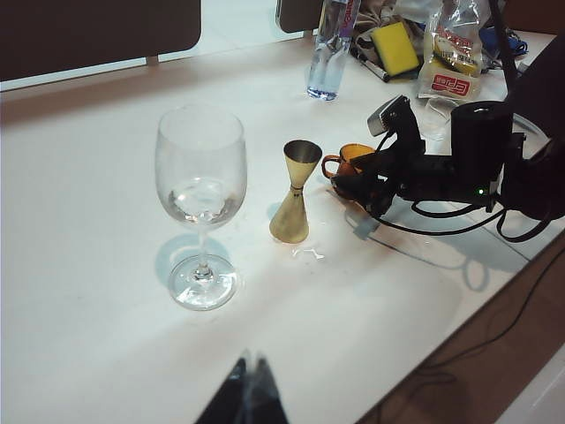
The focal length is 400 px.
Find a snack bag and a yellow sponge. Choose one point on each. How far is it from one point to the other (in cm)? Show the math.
Snack bag: pixel (450, 72), depth ≈ 78.7 cm
Yellow sponge: pixel (391, 40), depth ≈ 86.5 cm
Difference in the image plane ≈ 13.7 cm
Depth difference = 86.5 − 78.7 = 7.8 cm
Total distance = √(difference in the image plane² + depth difference²) = √(13.7² + 7.8²) = 15.8 cm
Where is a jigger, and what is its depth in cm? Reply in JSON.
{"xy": [289, 223], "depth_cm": 49.1}
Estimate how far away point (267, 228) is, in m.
0.516
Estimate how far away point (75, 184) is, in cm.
52.3
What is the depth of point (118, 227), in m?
0.483
